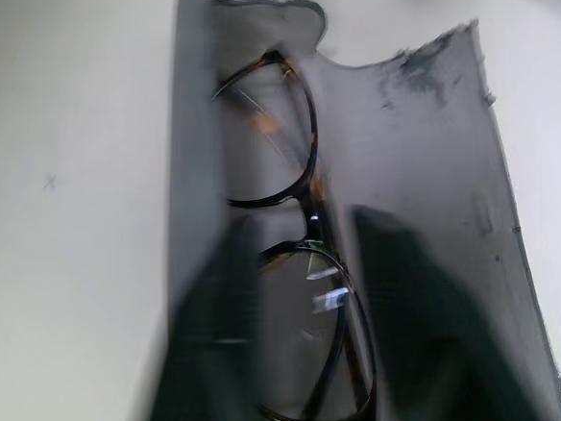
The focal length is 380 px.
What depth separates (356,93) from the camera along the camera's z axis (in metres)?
0.163

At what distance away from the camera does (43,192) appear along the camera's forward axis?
0.123 metres

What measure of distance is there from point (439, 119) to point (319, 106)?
0.185ft

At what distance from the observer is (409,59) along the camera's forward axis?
18.4cm

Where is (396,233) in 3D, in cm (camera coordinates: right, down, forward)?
(2.4, 0.5, 8.1)

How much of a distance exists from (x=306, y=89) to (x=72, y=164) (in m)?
0.093

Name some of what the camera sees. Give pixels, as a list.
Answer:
- round-lensed glasses (268, 145)

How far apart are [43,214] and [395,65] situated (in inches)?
6.26

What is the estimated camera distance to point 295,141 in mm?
146

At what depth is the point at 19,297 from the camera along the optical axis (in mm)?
112

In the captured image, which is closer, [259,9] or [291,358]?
[291,358]

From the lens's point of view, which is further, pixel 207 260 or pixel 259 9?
pixel 259 9

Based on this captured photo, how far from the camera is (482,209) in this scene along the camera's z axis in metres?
0.156

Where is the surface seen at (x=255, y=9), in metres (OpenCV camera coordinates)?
(-0.011, -0.085, 0.158)

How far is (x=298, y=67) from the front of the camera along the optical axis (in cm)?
15.5

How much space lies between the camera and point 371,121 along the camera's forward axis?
0.160 metres

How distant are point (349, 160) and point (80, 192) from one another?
0.099 metres

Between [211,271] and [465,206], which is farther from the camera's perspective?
[465,206]
